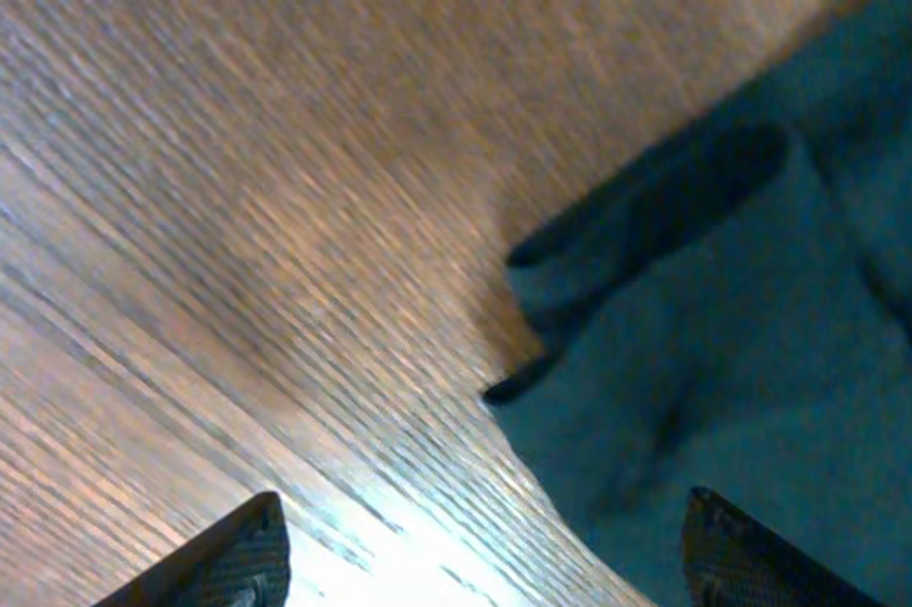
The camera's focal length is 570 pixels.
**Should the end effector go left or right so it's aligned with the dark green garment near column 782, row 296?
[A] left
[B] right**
B

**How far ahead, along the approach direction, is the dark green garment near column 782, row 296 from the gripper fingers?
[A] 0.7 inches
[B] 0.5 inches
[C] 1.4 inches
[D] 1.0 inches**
C

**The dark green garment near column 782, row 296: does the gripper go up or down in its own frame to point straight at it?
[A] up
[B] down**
A

